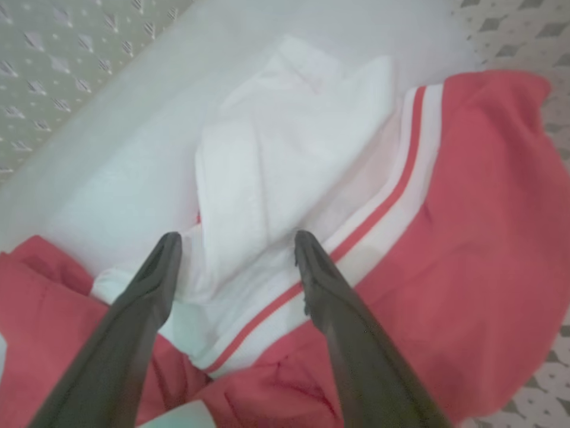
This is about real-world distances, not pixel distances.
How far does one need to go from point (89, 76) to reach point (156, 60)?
0.085 feet

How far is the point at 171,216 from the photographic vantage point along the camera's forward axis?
11.4 cm

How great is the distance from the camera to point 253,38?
11.6cm

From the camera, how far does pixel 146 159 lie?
0.361 ft

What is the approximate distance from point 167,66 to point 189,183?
0.05 meters

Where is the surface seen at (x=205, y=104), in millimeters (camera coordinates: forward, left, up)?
(114, 32, 44)

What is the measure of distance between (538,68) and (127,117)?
0.512ft

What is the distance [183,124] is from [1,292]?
9.1 centimetres

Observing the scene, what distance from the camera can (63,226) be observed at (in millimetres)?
104

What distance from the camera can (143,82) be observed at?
106 mm

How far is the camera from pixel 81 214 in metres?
0.10

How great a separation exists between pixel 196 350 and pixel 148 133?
8.7 centimetres

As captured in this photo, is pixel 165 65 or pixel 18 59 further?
pixel 165 65

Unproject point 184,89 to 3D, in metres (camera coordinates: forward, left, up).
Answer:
(0.111, 0.041, 0.050)

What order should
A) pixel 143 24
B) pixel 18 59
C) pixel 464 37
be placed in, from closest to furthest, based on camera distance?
pixel 18 59, pixel 143 24, pixel 464 37

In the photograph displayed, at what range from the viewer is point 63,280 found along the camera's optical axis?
0.10m

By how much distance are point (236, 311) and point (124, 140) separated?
0.262 feet

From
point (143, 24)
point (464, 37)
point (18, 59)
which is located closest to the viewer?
point (18, 59)

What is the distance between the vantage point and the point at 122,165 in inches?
4.24

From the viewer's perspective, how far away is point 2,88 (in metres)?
0.07

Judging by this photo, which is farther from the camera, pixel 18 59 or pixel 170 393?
pixel 170 393

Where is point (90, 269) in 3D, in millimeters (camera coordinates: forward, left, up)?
(107, 78, -22)

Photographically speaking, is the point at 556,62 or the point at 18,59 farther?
the point at 556,62
